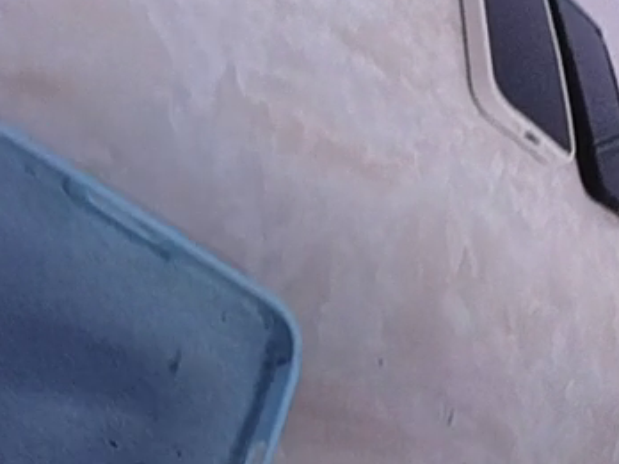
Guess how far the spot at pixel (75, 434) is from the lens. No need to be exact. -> 12 centimetres
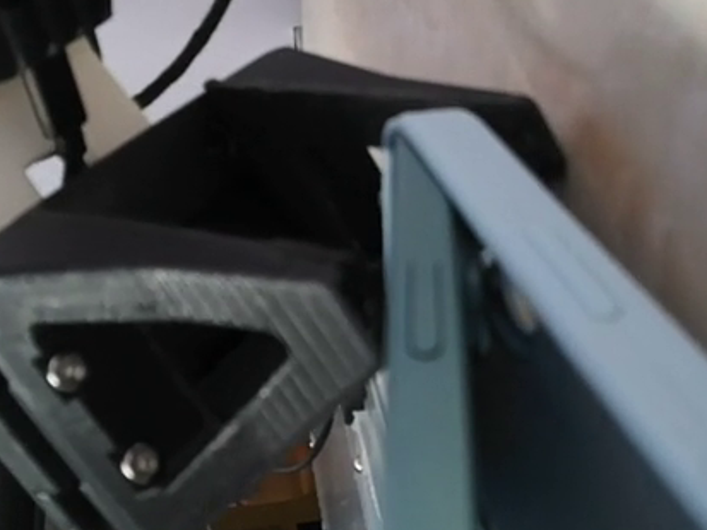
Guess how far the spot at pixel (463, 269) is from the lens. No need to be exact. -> 10 centimetres
